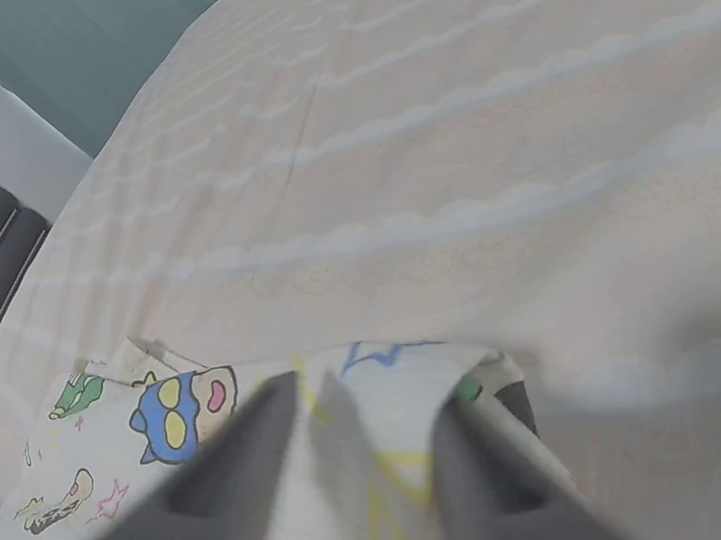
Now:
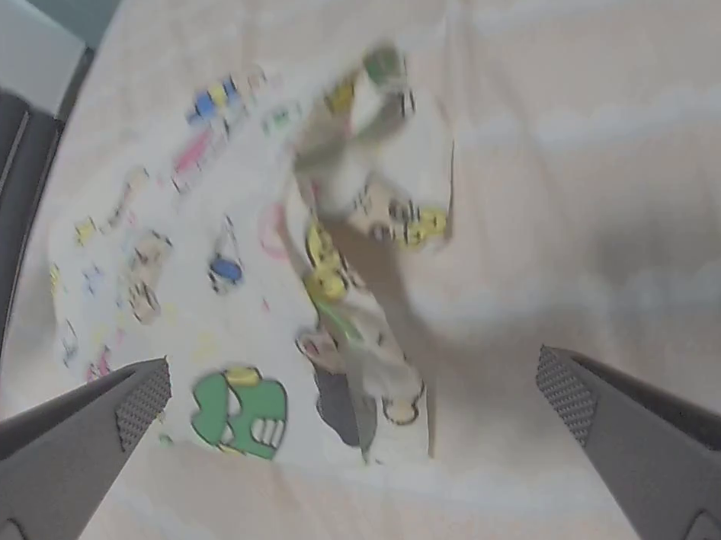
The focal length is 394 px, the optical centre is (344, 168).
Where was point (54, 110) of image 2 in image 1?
hidden
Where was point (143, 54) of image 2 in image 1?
[52, 261]
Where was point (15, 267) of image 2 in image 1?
hidden
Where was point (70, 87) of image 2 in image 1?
hidden
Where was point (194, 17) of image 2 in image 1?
[75, 246]
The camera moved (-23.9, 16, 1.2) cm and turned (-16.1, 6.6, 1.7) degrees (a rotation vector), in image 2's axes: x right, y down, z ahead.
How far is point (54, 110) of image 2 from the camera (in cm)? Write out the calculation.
In image 1: hidden, so can't triangulate
Depth ≈ 167.6 cm
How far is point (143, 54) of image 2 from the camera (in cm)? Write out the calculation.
In image 1: (52, 261)
Lens distortion: too large to triangulate
Depth ≈ 45.5 cm
